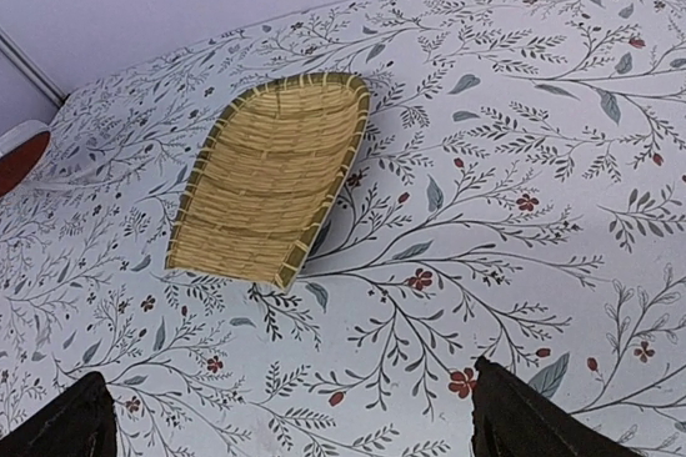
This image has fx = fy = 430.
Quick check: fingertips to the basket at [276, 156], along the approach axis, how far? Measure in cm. 30.5 cm.
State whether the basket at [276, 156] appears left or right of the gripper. Left.
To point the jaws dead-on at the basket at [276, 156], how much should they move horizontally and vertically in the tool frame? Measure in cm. Left by 1.0 cm, down by 6.1 cm.
